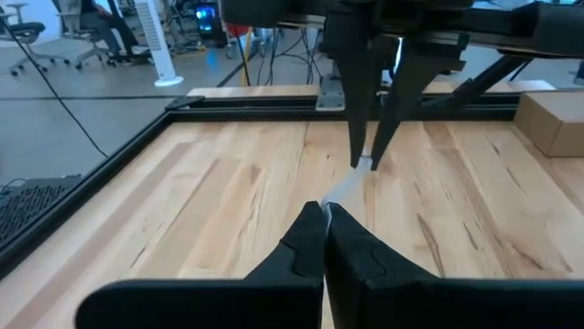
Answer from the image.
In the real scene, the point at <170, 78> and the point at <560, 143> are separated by 3.306 m, point to point.
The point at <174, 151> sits 0.501 m from the camera.
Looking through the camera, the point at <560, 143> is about 0.380 m away.
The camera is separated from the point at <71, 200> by 0.393 m.
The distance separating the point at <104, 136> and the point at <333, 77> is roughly 2.171 m.
